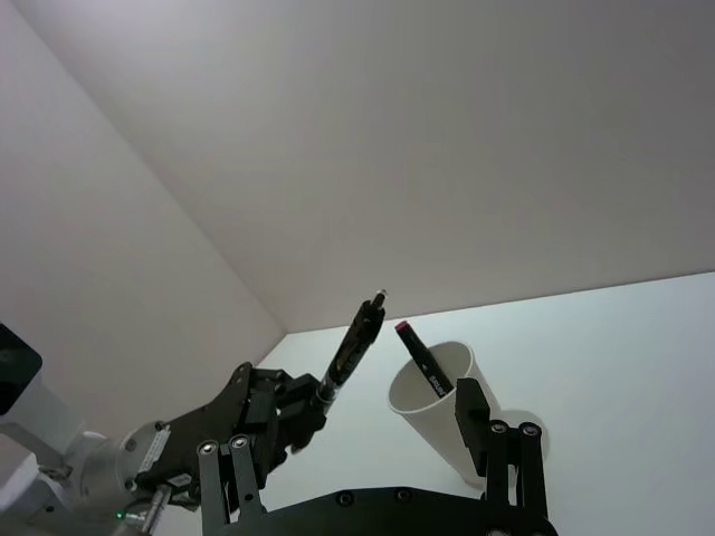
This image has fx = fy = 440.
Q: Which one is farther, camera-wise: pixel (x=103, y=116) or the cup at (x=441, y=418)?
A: Pixel (x=103, y=116)
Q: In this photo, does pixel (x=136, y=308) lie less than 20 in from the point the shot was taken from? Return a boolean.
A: False
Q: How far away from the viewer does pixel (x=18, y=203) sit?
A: 29.8 in
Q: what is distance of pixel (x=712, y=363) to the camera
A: 14.3 in
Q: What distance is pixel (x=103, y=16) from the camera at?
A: 28.3 in
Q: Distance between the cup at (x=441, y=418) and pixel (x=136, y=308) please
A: 28.1 in
